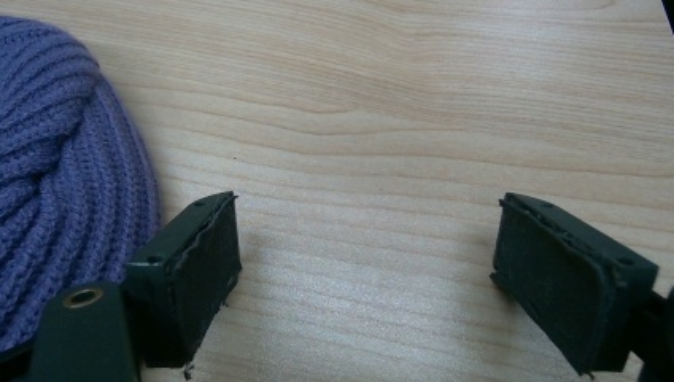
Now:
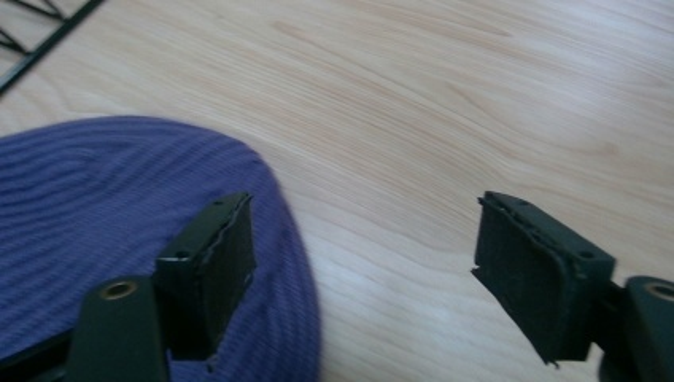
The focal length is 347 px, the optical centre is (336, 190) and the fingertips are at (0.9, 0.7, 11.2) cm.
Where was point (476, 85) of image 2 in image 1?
out of view
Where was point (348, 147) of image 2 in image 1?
[207, 32]
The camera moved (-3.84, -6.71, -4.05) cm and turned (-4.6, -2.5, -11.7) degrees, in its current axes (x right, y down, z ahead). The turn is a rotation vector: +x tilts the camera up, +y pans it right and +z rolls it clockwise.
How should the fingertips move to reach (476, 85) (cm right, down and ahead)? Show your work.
In image 1: out of view, so can't triangulate
Depth by eye ~ 20.6 cm
Right of the camera = (x - centre x) * depth / focal length = (476 - 336) * 20.6 / 347 = 8.3 cm
Down from the camera = (y - centre y) * depth / focal length = (85 - 190) * 20.6 / 347 = -6.2 cm
From the fingertips = (right, down, depth) - fingertips = (8.3, -6.2, 20.6) - (0.9, 0.7, 11.2) = (7.4, -6.9, 9.4) cm
Between the fingers? no
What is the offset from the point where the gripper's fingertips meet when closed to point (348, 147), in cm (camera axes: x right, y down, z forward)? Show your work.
In image 1: (207, 32)
Lens distortion: small
Without the rotation = (207, 32) rotated by (4.6, 2.5, 11.7) degrees = (257, -23)
Parallax in y = -23 - 147 = -170 px
Pixels from centre = -23 - 190 = -213 px
Depth = (focal length * move down - pixels from centre * move ahead) / parallax = (347 * (-6.71) - (-213) * (-4.05)) / (-170) = (-2328.37 - 862.65) / (-170) = -3191.02 / (-170) = 18.8 cm
Right of the camera = (x - centre x) * depth / focal length = (348 - 336) * 18.8 / 347 = 0.7 cm
Down from the camera = (y - centre y) * depth / focal length = (147 - 190) * 18.8 / 347 = -2.3 cm
From the fingertips = (right, down, depth) - fingertips = (0.7, -2.3, 18.8) - (0.9, 0.7, 11.2) = (-0.2, -3.0, 7.6) cm
Between the fingers? no
